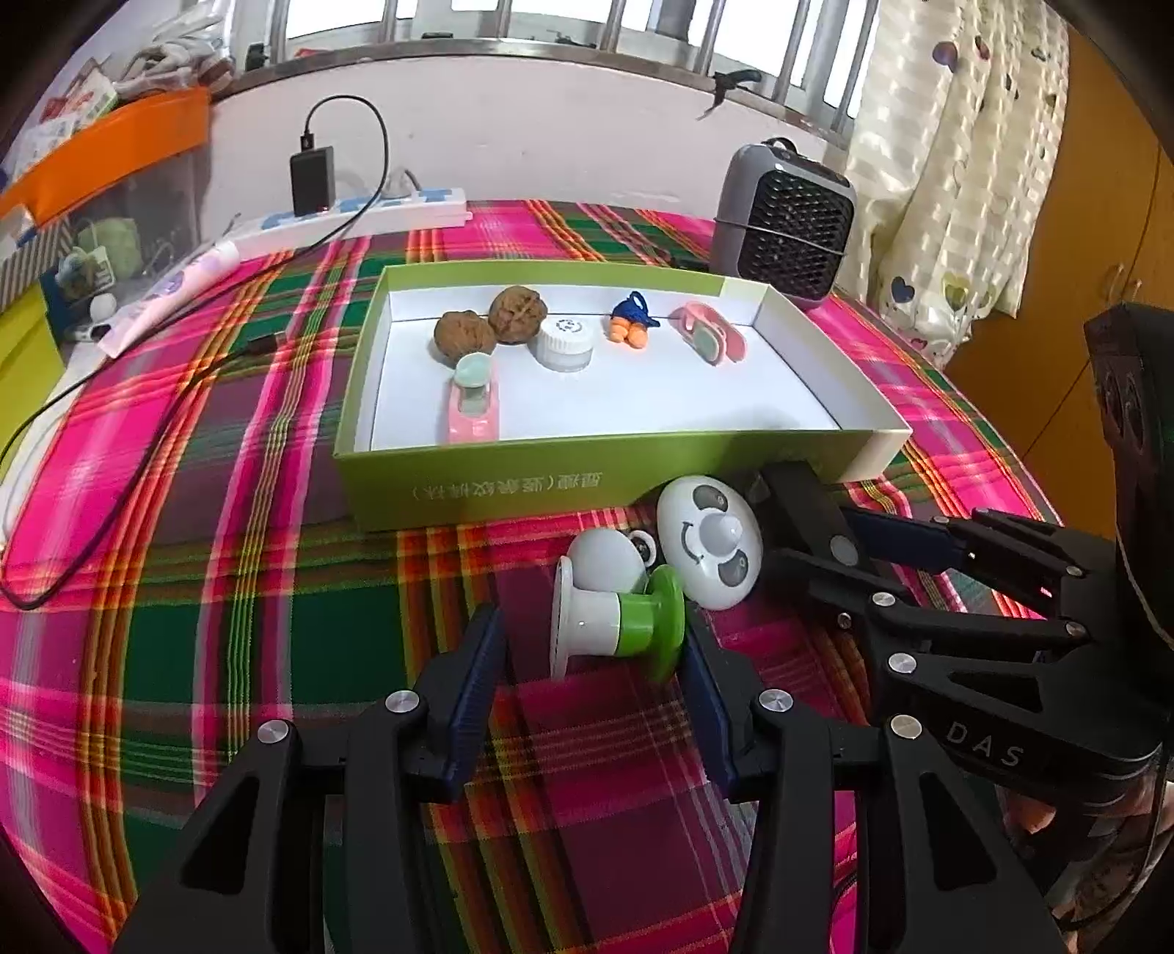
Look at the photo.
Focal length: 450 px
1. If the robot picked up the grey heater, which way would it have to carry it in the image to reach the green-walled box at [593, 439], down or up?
Down
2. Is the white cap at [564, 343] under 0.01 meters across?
No
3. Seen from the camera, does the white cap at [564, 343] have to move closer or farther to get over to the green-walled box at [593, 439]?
Closer
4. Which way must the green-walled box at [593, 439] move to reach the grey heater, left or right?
Right
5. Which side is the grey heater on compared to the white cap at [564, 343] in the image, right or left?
Right
